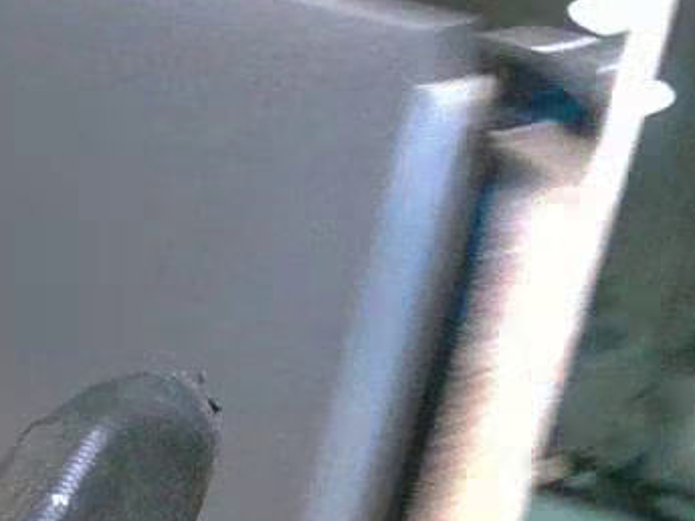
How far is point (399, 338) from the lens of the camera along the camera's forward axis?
0.711 feet

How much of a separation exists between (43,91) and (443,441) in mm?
146

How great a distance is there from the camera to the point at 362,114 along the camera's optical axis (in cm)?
22.1

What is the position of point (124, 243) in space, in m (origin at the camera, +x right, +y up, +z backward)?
(-0.061, 0.004, -0.231)

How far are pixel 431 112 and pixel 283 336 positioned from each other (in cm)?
7.1

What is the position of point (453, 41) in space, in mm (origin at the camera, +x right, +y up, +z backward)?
(28, 58, -220)

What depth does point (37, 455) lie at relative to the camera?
0.237 ft

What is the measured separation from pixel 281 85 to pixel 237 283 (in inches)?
2.13

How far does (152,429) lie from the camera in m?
0.082

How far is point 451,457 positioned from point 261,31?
0.410ft

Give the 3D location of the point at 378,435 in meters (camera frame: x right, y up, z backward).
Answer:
(0.008, -0.046, -0.216)

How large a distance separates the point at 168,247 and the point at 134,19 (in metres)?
0.063

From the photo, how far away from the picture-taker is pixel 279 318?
0.727 feet

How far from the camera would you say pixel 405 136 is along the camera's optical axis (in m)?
0.220

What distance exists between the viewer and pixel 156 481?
8.3 centimetres

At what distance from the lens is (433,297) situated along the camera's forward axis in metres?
0.218

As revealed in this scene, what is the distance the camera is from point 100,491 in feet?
0.233

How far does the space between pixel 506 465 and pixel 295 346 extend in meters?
0.067
